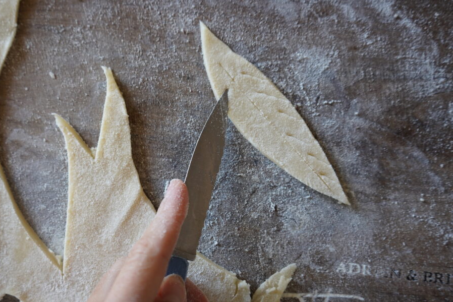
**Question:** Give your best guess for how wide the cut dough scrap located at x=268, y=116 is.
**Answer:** Approximately 3.0 cm

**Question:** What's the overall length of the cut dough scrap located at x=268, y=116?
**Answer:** Approximately 12.5 cm

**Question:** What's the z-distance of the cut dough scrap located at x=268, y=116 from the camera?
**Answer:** Approximately 22.0 cm

